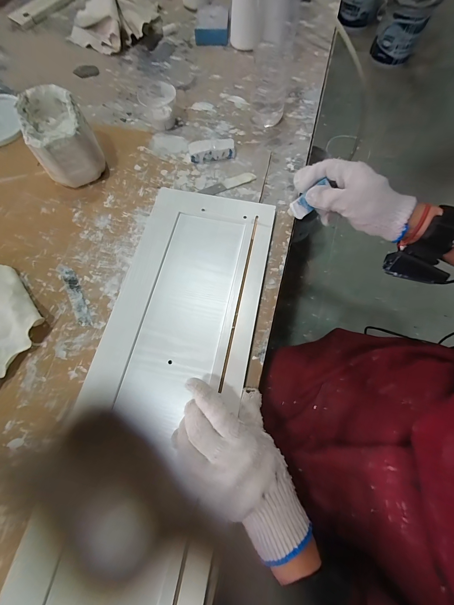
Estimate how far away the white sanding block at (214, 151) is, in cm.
41.1
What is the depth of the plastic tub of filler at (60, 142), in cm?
37.9
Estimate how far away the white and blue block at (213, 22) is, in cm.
53.9
